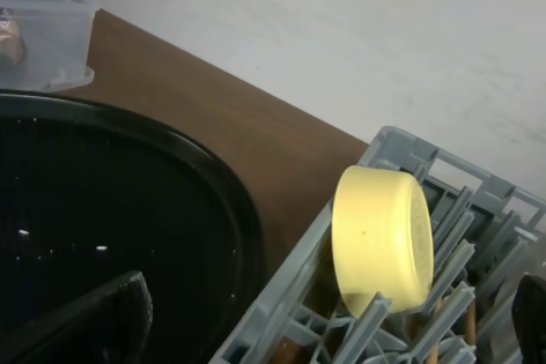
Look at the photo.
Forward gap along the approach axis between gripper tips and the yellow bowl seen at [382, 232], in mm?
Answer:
around 128mm
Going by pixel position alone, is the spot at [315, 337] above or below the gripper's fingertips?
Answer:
below
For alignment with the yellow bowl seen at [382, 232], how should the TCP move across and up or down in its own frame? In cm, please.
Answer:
right 3.5cm / down 7.5cm
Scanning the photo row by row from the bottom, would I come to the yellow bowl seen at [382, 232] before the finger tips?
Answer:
no
